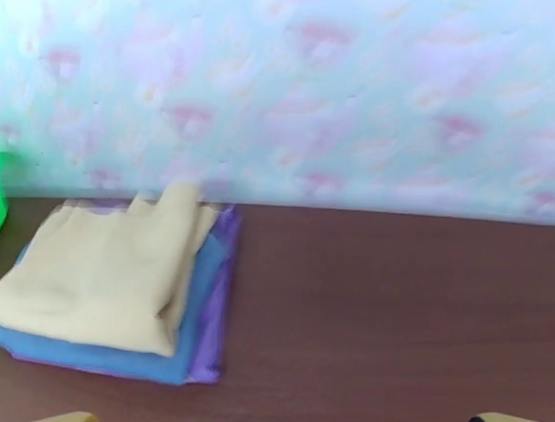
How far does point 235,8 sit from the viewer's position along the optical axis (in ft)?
1.285

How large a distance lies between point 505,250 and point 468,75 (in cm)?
21.1

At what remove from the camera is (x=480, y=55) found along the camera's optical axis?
1.241ft

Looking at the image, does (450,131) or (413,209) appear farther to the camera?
(413,209)

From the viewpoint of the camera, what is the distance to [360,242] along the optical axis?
460 millimetres

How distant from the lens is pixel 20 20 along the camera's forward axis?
412 millimetres

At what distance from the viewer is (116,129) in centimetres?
53.0

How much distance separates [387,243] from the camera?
0.457m

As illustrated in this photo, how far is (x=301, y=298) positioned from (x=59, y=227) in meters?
0.301

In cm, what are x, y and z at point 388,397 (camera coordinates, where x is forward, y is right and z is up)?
(33.7, 9.9, -16.9)

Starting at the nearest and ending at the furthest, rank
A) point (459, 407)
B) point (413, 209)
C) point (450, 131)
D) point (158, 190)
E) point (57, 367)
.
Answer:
point (459, 407)
point (57, 367)
point (450, 131)
point (413, 209)
point (158, 190)

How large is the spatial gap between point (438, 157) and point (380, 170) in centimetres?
7.7

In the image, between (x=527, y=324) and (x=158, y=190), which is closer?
(x=527, y=324)

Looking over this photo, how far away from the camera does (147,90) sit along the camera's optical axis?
0.480 m

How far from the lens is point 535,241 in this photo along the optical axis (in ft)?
1.454

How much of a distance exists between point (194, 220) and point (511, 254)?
367 mm

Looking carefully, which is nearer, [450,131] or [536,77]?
[536,77]

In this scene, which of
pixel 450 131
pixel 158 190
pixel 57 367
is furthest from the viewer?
pixel 158 190

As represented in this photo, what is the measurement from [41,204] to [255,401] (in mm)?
424

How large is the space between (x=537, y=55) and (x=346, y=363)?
15.20 inches

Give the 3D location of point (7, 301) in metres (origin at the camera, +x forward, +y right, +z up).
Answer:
(0.347, -0.280, -0.089)

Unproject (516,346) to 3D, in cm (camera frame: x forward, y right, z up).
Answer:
(35.4, 24.5, -13.8)

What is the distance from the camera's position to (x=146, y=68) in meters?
0.457
